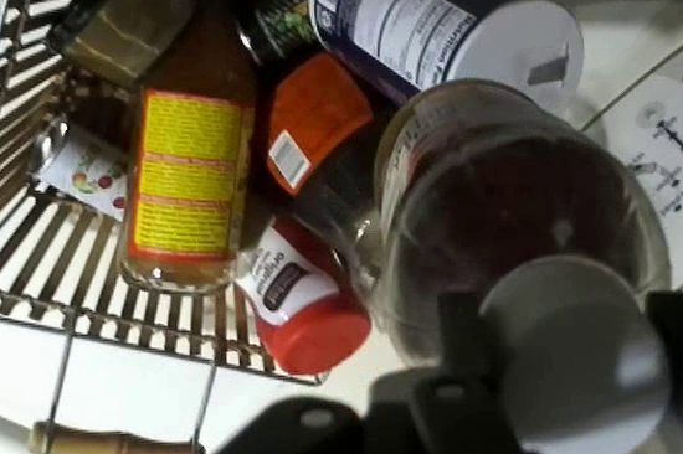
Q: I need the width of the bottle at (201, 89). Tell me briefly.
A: The estimated width of the bottle at (201, 89) is 6.2 cm.
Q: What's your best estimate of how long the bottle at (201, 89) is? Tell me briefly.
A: The maximum extent of the bottle at (201, 89) is roughly 16.6 cm.
